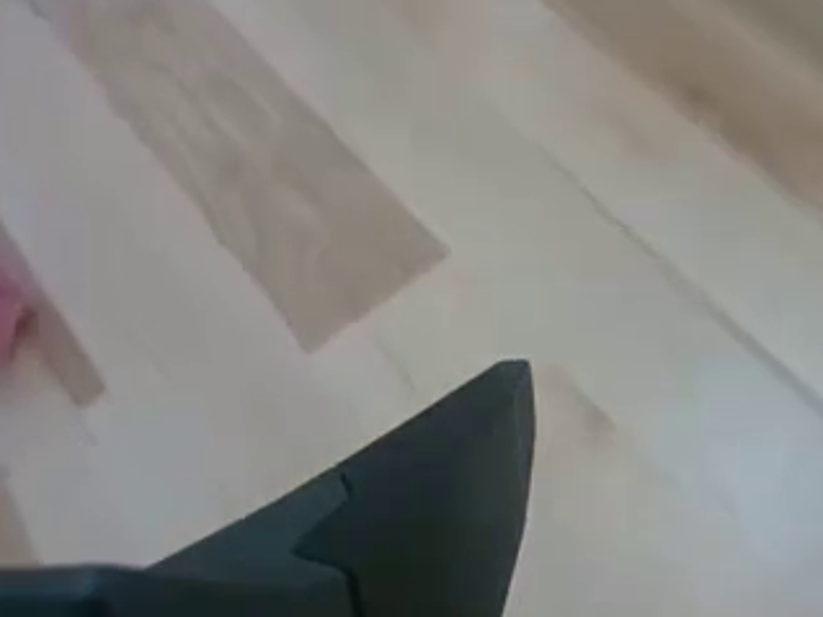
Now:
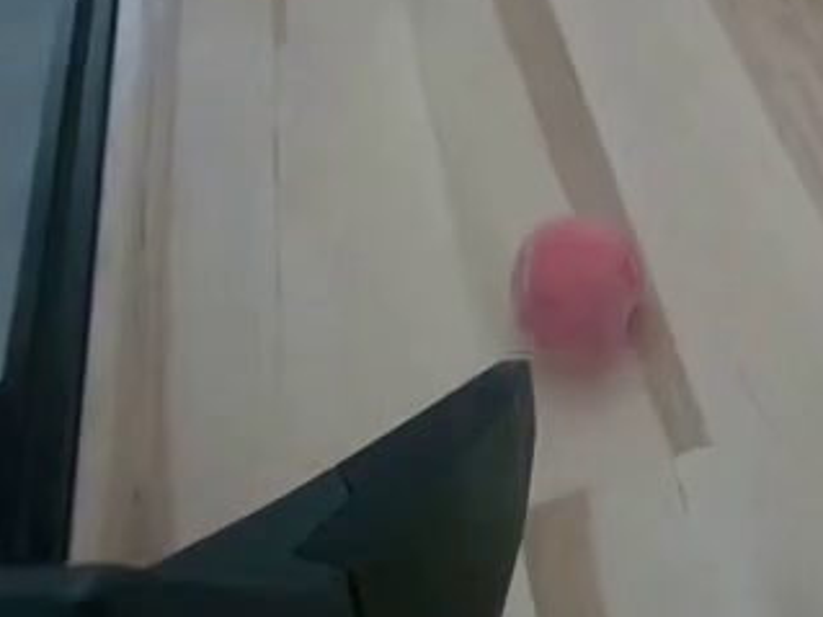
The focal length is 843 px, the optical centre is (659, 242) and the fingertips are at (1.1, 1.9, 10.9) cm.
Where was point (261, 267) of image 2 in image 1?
out of view
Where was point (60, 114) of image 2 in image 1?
out of view
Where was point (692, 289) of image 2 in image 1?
[80, 283]
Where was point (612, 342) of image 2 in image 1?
out of view
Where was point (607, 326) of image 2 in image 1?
out of view
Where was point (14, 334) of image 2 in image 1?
out of view
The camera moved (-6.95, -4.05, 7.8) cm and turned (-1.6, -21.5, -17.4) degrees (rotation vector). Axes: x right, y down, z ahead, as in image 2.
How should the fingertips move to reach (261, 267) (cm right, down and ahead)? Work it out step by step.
In image 1: out of view, so can't triangulate
Depth: about 22.0 cm
Right of the camera = (x - centre x) * depth / focal length = (261 - 659) * 22.0 / 843 = -10.4 cm
Down from the camera = (y - centre y) * depth / focal length = (267 - 242) * 22.0 / 843 = 0.7 cm
From the fingertips = (right, down, depth) - fingertips = (-10.4, 0.7, 22.0) - (1.1, 1.9, 10.9) = (-11.5, -1.2, 11.1) cm
Between the fingers? no
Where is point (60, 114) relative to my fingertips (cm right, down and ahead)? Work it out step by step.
In image 1: out of view, so can't triangulate
Depth: about 26.3 cm
Right of the camera: about -18.9 cm
Down from the camera: about -4.0 cm
From the fingertips = (right, down, depth) - fingertips = (-18.9, -4.0, 26.3) - (1.1, 1.9, 10.9) = (-20.0, -5.9, 15.4) cm
Between the fingers? no
